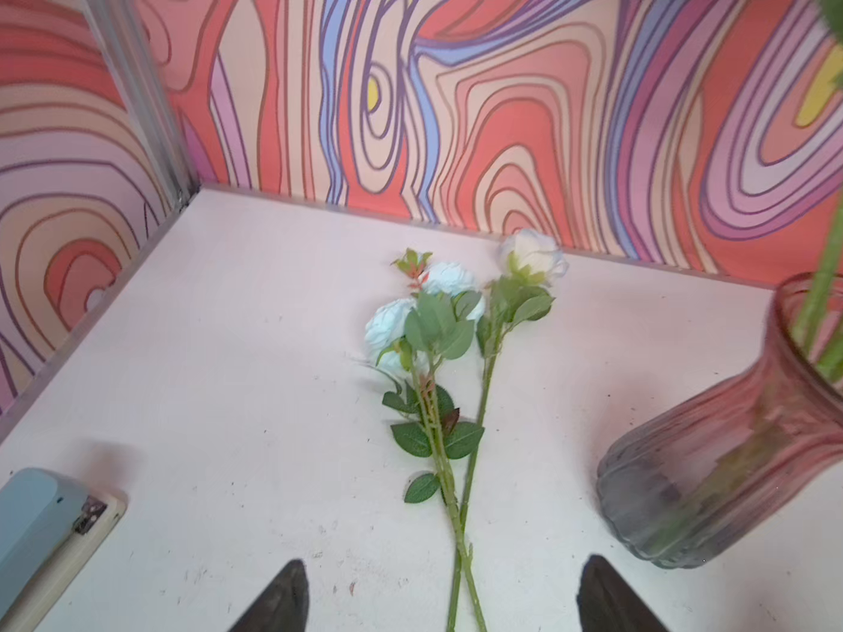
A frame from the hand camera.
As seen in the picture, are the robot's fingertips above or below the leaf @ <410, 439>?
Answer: Below.
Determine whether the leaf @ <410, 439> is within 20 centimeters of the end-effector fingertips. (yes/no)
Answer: No.
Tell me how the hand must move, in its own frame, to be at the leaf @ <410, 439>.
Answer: Left by 2.5 centimeters, down by 13.4 centimeters, forward by 22.1 centimeters.
